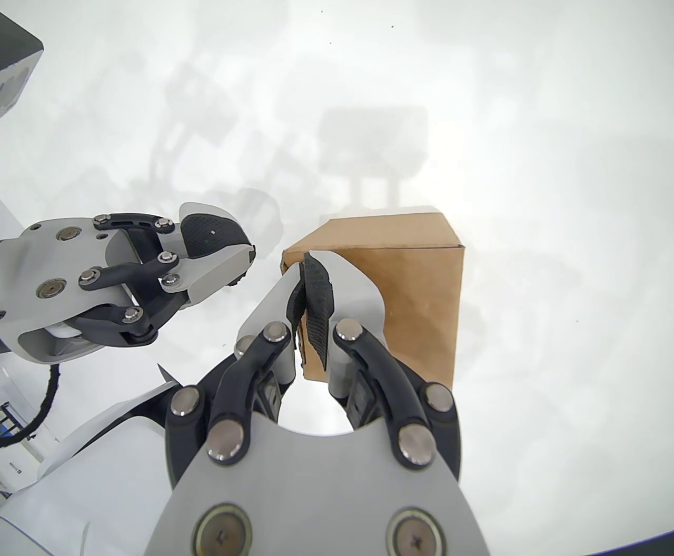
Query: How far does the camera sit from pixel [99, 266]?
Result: Roughly 12.1 cm from the viewpoint.
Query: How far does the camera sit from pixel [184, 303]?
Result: Roughly 14.1 cm from the viewpoint.
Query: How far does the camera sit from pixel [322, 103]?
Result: Roughly 16.6 cm from the viewpoint.
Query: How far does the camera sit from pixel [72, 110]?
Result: Roughly 22.8 cm from the viewpoint.
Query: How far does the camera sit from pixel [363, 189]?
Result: Roughly 18.0 cm from the viewpoint.
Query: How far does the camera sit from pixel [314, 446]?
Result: Roughly 5.7 cm from the viewpoint.
